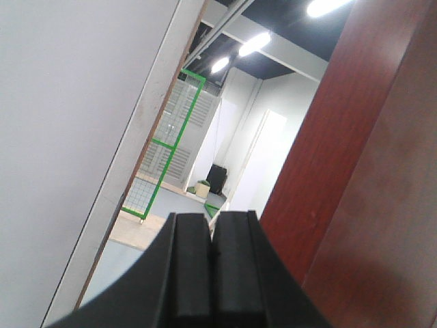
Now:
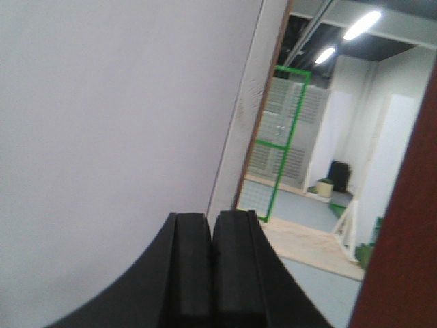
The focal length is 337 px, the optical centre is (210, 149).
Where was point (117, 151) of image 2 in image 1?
out of view
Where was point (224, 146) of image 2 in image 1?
[119, 143]
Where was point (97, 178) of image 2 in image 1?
out of view
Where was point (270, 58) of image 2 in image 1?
[176, 63]
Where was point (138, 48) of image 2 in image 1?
[34, 21]
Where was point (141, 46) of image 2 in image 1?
[37, 20]
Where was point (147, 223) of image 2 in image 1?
[17, 216]
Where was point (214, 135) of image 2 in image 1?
[110, 130]
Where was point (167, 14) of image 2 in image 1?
out of view
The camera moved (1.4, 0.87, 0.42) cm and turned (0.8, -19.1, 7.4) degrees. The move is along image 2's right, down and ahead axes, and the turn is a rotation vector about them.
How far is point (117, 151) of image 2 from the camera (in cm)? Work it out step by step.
In image 1: out of view, so can't triangulate
Depth by eye ≈ 51.7 cm
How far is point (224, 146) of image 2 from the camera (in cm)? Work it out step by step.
In image 1: (119, 143)
Lens distortion: small
Without the rotation = (119, 143) rotated by (-0.8, 19.1, -7.4) degrees = (233, 152)
Disparity in x = 233 - 224 = 9 px, too small to triangulate
Depth by eye ≈ 49.8 cm
